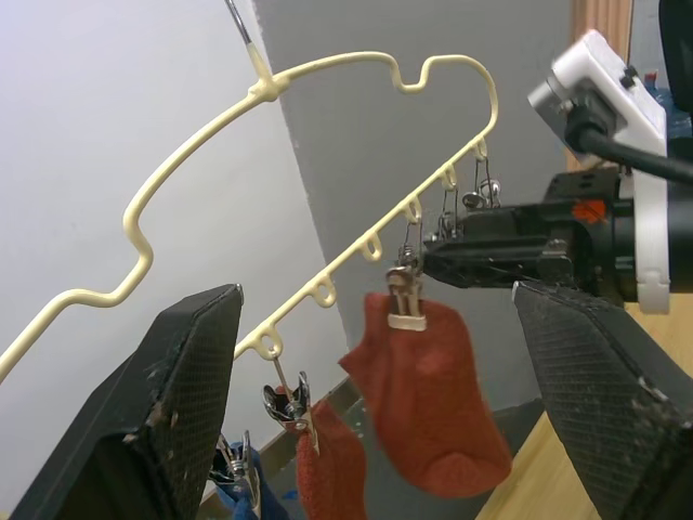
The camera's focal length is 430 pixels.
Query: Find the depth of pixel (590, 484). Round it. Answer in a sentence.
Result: In camera coordinates, pixel (590, 484) has a depth of 8 cm.
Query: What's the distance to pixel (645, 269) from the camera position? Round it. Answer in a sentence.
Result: The distance between the lens and pixel (645, 269) is 15 cm.
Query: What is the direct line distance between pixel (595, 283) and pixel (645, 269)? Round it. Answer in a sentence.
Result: Pixel (595, 283) and pixel (645, 269) are 2 cm apart.
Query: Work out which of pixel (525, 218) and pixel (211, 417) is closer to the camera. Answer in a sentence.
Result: When pixel (525, 218) and pixel (211, 417) are compared by distance to the camera, the closer is pixel (211, 417).
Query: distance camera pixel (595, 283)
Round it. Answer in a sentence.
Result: The depth of pixel (595, 283) is 16 cm.
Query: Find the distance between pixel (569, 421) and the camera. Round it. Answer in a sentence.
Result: Along the camera's viewing axis, pixel (569, 421) is 8 cm out.
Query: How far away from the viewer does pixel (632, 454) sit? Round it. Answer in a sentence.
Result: Relative to the camera, pixel (632, 454) sits at a depth of 6 cm.
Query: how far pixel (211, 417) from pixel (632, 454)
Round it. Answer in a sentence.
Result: The actual distance between pixel (211, 417) and pixel (632, 454) is close to 7 cm.
